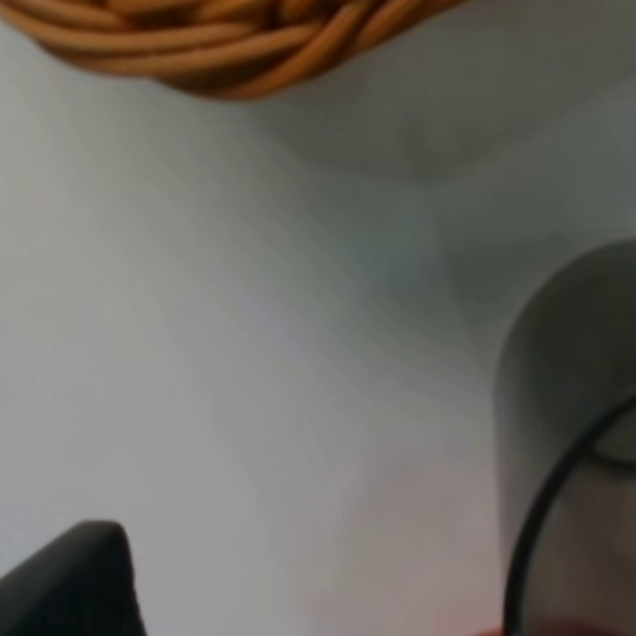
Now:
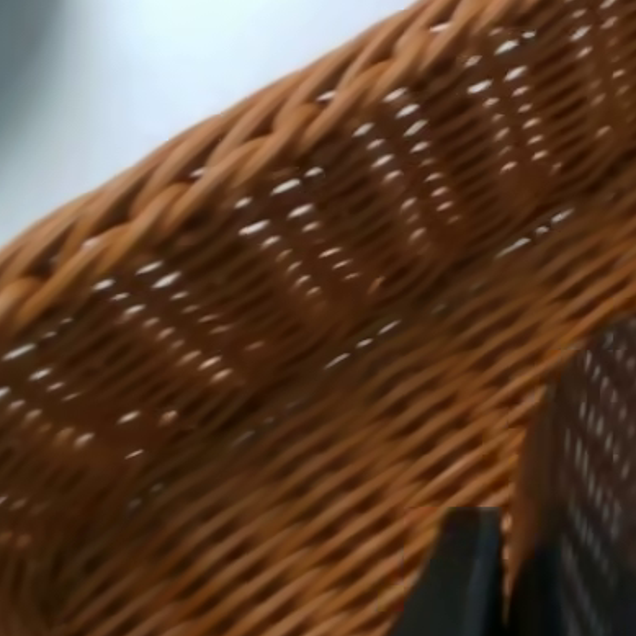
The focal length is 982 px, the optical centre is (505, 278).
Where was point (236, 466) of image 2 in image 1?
out of view
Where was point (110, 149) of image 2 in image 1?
out of view
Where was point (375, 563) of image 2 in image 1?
out of view
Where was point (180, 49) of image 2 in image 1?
out of view
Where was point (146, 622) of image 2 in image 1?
out of view
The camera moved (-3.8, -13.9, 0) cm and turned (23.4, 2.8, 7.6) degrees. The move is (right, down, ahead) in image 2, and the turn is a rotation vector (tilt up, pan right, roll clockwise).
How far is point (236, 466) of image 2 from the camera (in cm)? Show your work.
In image 1: out of view, so can't triangulate
Depth: about 20.7 cm
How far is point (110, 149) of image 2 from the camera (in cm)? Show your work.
In image 1: out of view, so can't triangulate
Depth: about 23.0 cm
